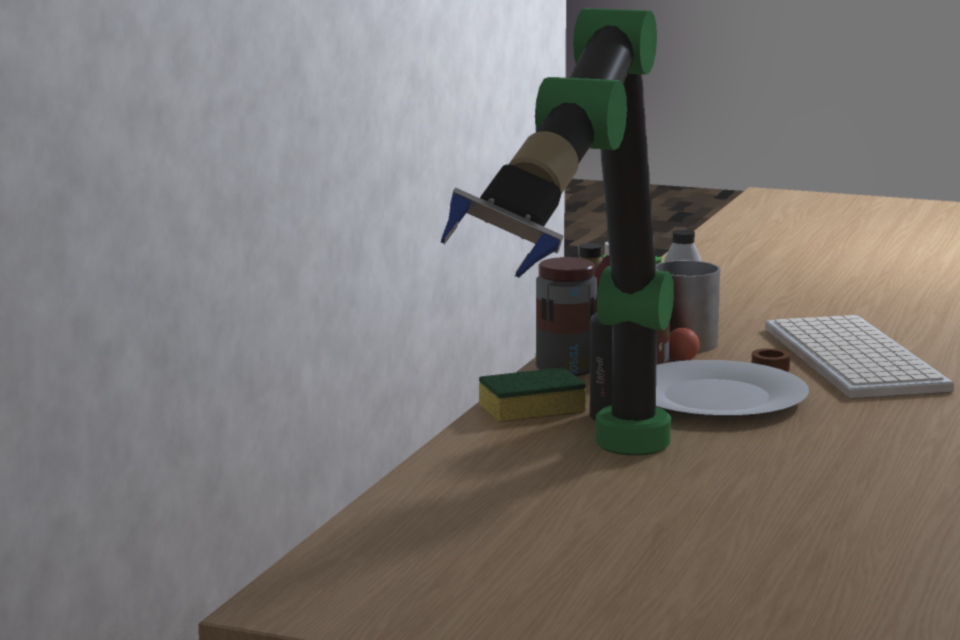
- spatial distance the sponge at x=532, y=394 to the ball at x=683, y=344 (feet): 1
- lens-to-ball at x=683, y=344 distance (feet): 8
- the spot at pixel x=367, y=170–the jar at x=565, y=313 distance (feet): 2
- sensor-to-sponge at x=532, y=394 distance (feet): 7
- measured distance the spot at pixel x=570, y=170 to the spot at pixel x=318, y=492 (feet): 4
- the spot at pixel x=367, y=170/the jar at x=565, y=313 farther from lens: spot at pixel x=367, y=170
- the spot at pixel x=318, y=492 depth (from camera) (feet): 9
